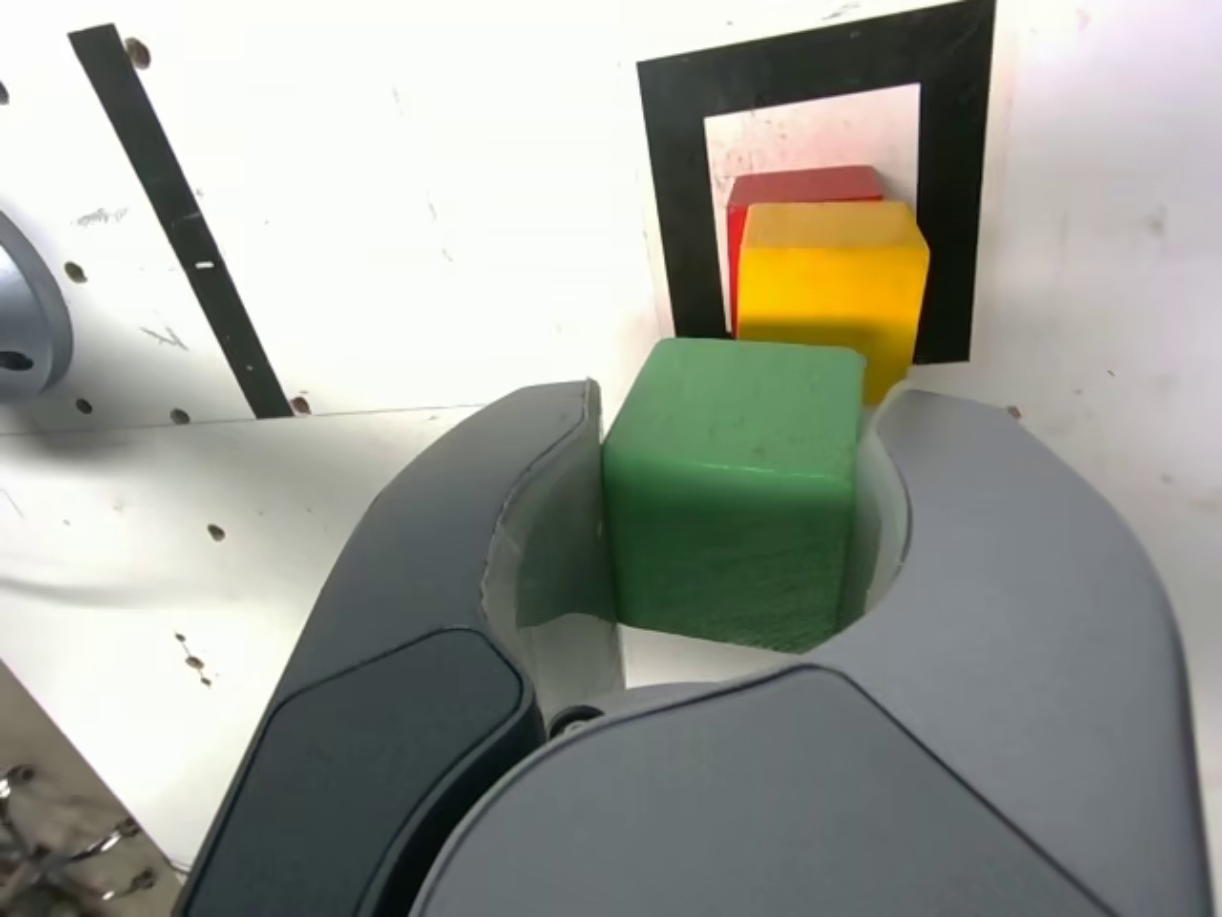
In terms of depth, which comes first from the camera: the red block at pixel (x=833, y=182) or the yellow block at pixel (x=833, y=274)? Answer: yellow block
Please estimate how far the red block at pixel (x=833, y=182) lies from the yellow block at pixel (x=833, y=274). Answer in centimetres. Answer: 6.4
